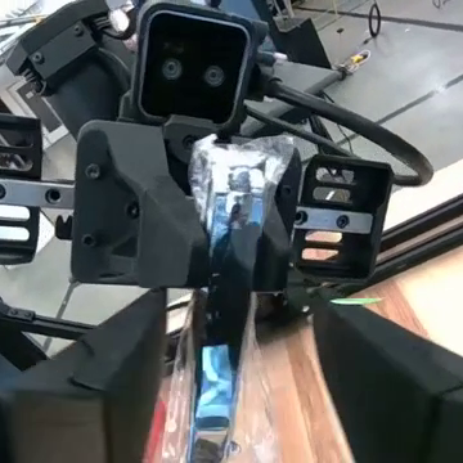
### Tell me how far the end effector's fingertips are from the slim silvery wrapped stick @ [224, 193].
3 cm, roughly.

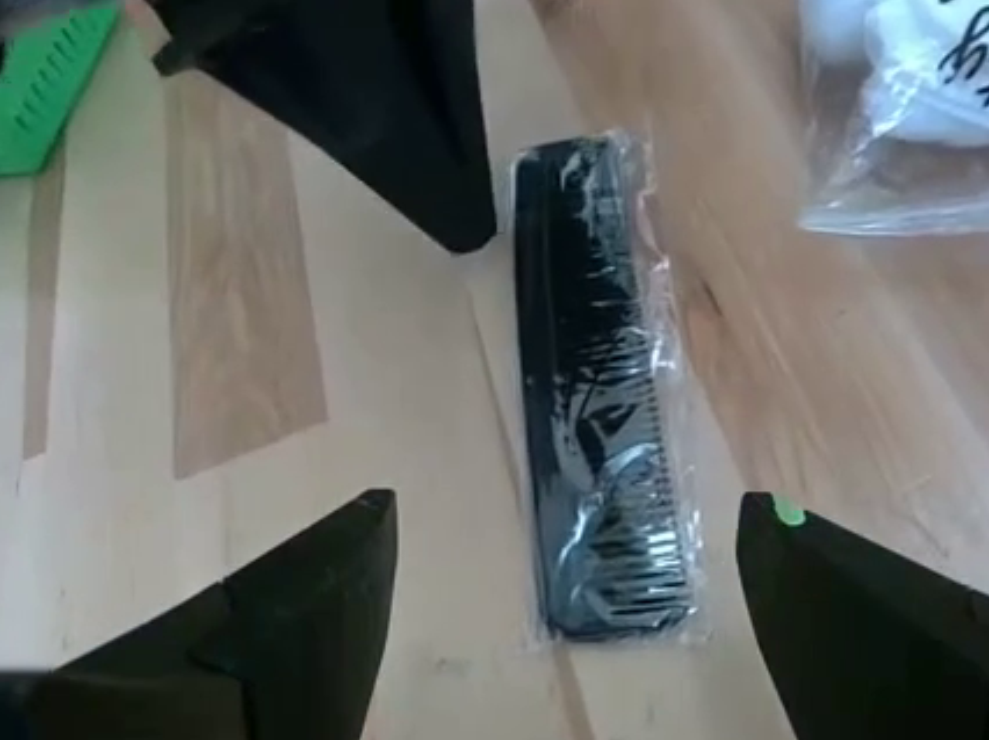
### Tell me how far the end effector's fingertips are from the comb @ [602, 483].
5 cm, roughly.

